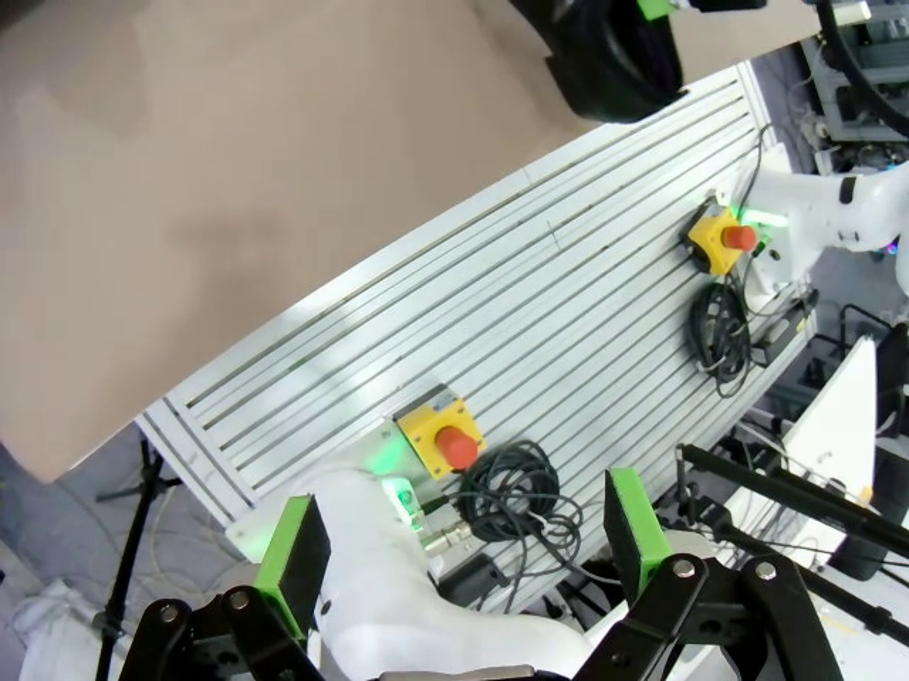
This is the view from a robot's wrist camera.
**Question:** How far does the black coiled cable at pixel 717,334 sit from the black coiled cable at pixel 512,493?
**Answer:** Approximately 16.3in

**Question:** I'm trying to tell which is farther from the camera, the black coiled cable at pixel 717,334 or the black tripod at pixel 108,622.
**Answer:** The black coiled cable

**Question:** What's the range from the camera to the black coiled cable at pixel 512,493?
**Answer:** Approximately 25.8in

